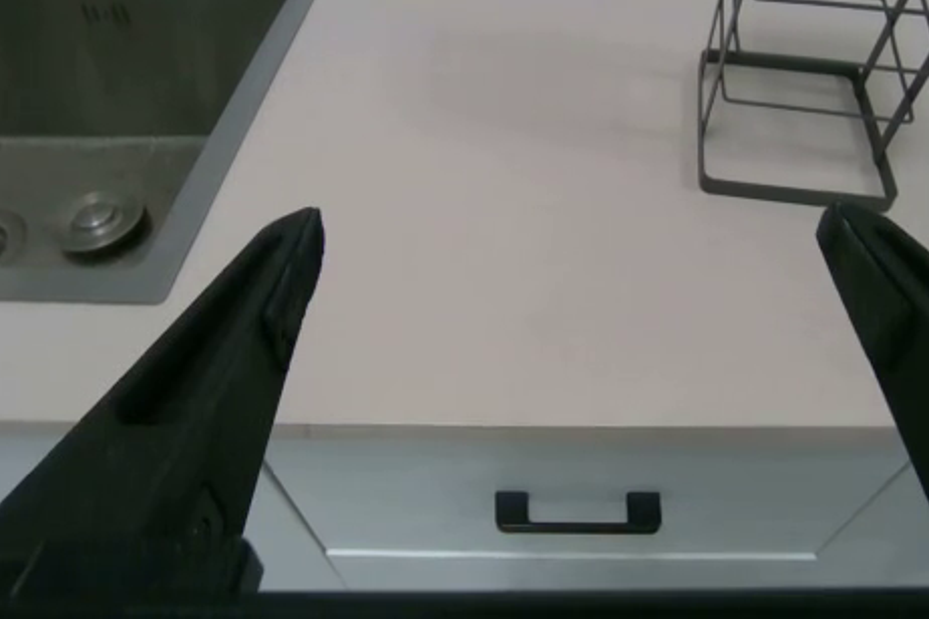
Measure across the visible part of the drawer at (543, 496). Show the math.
Physical size ≈ 36.4 cm
Opposite edges: (290, 496), (875, 496)
Size in pixels = 875 - 290 = 585 px
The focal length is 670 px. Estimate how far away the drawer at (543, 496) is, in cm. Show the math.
Depth = focal length × physical size / size in pixels = 670 × 36.4 / 585 = 41.7 cm
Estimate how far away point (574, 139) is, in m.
0.451
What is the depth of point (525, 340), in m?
0.343
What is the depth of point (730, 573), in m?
0.538
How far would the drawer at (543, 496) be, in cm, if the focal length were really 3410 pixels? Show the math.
Depth = focal length × physical size / size in pixels = 3410 × 36.4 / 585 = 212.2 cm
